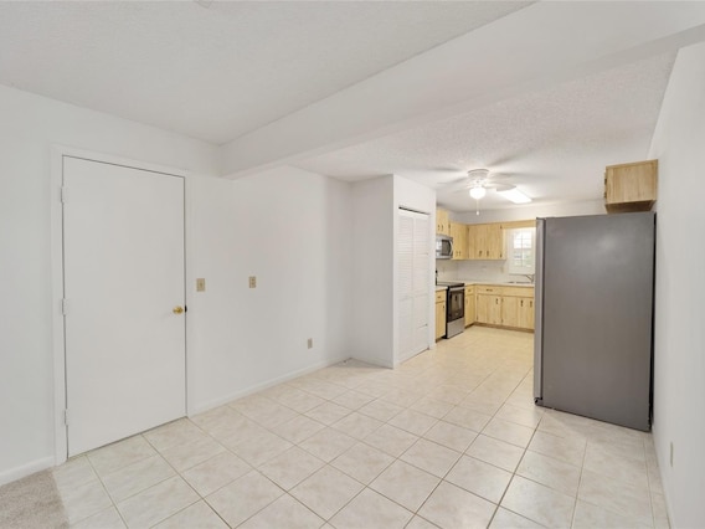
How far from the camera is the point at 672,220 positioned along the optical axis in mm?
1800

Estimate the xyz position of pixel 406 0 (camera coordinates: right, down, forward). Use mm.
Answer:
(235, -1129, 1364)

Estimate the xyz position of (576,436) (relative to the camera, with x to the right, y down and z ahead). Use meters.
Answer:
(1.84, 1.41, 2.54)

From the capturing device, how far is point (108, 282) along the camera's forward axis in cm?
260

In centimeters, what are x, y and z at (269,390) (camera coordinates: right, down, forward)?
(-89, 138, 357)

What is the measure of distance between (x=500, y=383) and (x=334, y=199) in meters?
3.10

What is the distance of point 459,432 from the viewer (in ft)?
8.63

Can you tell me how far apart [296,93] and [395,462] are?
2651mm

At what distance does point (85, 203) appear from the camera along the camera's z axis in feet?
8.15

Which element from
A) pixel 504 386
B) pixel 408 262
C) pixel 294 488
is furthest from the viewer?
pixel 408 262

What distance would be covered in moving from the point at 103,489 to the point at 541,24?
3.49 m

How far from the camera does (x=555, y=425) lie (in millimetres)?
2722

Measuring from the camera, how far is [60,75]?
6.70 ft

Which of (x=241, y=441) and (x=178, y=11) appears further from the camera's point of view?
(x=241, y=441)

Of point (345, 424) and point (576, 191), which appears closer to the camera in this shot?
point (345, 424)

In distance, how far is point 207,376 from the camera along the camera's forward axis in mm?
3160

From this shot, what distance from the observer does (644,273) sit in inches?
101

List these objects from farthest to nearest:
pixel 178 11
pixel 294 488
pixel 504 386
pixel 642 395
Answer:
1. pixel 504 386
2. pixel 642 395
3. pixel 294 488
4. pixel 178 11

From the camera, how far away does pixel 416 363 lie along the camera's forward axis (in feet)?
14.3

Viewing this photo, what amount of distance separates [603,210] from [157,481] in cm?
709

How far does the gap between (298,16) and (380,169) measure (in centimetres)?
249

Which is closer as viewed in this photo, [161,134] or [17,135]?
[17,135]

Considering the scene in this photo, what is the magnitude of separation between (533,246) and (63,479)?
23.9 ft
